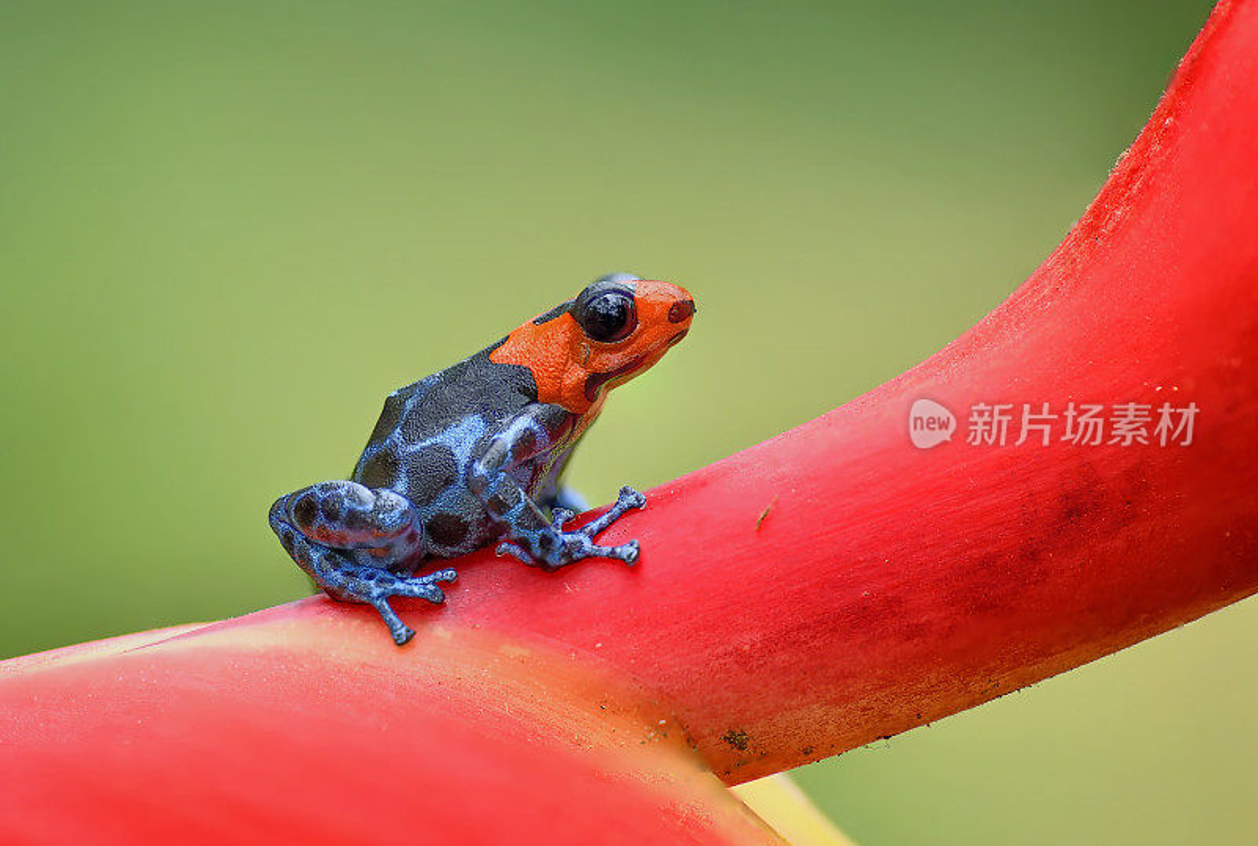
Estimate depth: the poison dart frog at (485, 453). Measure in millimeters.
The camera is 51 mm from the poison dart frog at (485, 453).
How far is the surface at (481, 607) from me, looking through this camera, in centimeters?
The depth is 4.7 cm.
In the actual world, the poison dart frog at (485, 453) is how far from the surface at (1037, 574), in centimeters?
The distance is about 2.1 cm.
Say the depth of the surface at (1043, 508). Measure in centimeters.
Approximately 4.2 cm.
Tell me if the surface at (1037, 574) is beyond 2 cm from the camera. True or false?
true
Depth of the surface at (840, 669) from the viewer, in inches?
That's 1.7 in.
